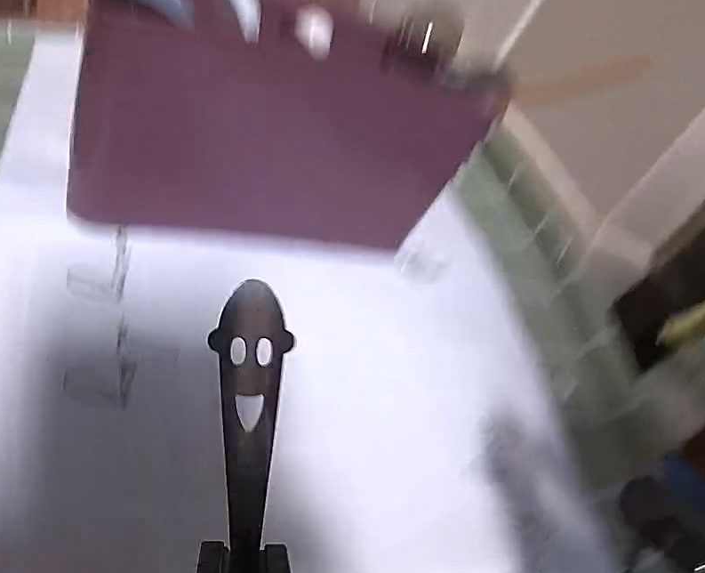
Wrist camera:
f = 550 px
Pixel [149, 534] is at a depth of 154 mm.
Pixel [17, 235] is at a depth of 205 mm.
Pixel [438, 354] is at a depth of 281 mm.
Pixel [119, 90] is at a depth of 180 mm.
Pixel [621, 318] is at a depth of 411 mm.
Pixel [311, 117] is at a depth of 219 mm.
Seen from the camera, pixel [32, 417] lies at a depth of 160 mm.
